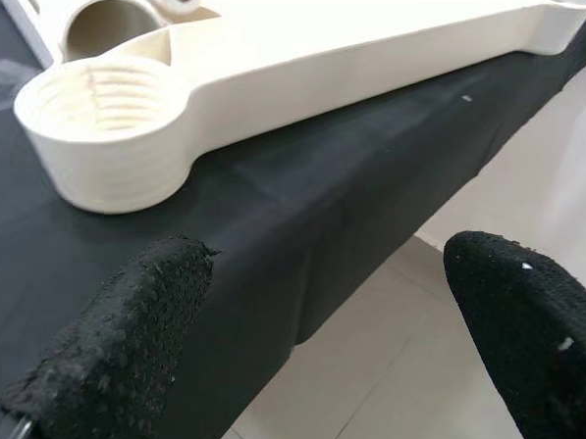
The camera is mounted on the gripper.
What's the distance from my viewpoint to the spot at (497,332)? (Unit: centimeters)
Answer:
7.8 cm
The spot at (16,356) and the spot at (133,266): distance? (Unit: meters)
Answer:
0.055 m
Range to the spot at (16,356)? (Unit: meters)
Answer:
0.102 m
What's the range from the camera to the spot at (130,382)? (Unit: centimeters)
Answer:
6.3 cm
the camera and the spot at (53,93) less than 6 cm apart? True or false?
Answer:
false
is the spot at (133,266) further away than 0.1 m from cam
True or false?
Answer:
false
